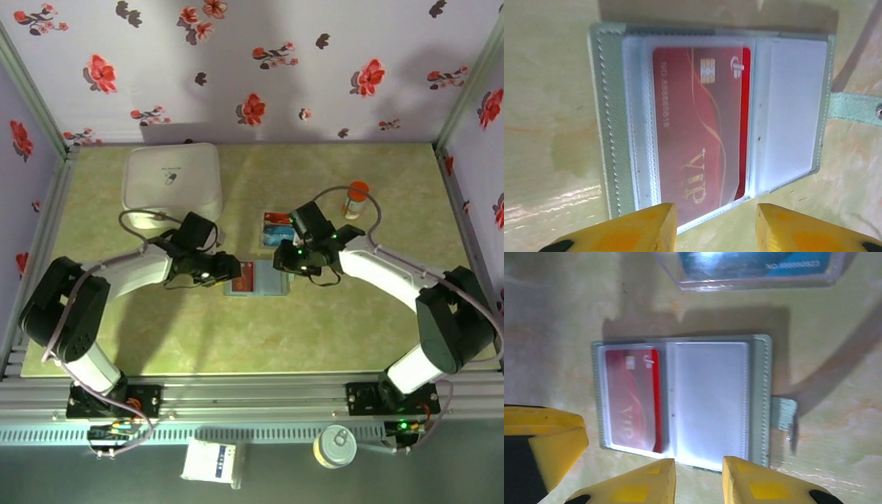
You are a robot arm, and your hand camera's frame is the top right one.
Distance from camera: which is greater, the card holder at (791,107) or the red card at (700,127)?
the card holder

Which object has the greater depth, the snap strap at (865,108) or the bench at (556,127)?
the snap strap

